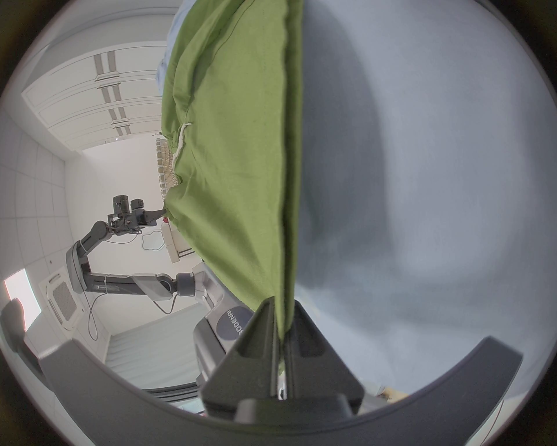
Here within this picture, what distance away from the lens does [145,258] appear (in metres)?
2.465

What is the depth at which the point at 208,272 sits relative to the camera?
453mm

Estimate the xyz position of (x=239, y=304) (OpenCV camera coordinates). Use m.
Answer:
(-0.081, 0.174, 0.292)

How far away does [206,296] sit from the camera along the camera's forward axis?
1.406ft

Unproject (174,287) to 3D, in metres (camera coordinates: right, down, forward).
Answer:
(-0.357, 0.224, 0.431)

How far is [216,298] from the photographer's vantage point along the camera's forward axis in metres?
0.363

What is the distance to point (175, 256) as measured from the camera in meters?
2.816

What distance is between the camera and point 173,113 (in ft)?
0.893

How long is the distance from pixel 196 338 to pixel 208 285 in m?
0.210

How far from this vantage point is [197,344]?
0.716ft

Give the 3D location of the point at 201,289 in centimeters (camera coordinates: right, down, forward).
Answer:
(-25.6, 22.3, 44.9)

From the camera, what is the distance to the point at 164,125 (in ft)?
0.968

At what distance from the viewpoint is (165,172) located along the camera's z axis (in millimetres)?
429

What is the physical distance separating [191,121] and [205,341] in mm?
393
